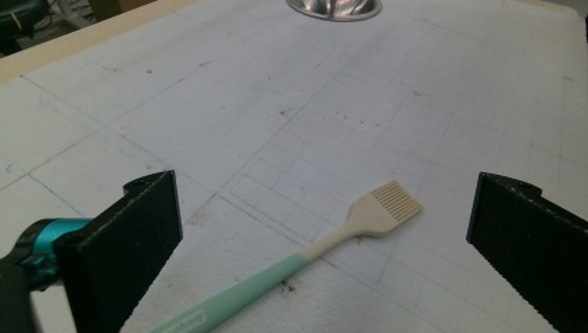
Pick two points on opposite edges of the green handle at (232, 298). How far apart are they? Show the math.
Physical size ~ 1.4 cm
Edges: (227, 288), (239, 310)
Size in the image = sqrt((239 - 227)**2 + (310 - 288)**2) = 25 px
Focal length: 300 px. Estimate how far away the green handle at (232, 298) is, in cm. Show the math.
Depth = focal length * physical size / size in the image = 300 * 1.4 / 25 = 16.8 cm
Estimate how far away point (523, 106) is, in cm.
31.2
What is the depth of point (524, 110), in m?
0.308
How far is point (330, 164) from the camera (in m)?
0.244
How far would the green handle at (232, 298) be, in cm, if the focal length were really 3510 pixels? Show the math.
Depth = focal length * physical size / size in the image = 3510 * 1.4 / 25 = 196.6 cm
